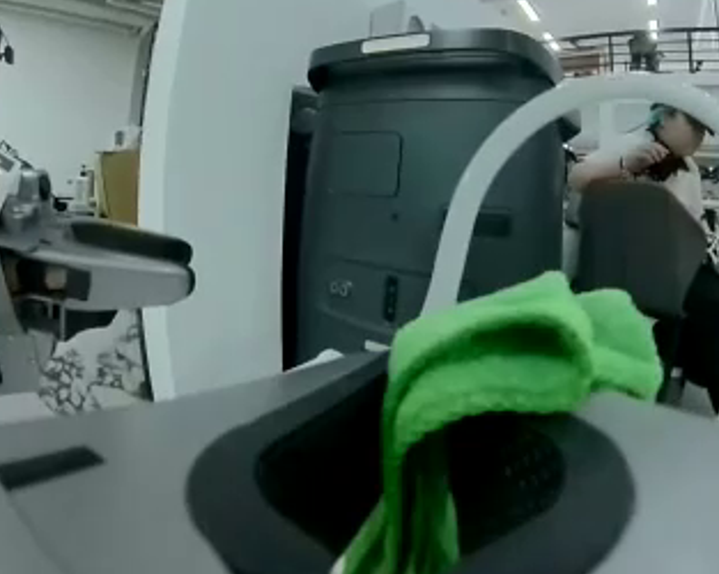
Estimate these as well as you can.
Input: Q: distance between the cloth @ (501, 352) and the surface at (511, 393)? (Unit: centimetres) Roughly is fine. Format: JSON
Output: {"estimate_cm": 1}
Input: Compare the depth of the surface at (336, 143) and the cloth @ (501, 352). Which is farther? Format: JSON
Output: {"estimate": "surface at (336, 143)"}
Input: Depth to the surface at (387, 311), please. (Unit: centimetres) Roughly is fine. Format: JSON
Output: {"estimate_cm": 66}
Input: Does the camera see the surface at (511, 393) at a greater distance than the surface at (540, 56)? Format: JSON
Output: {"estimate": false}
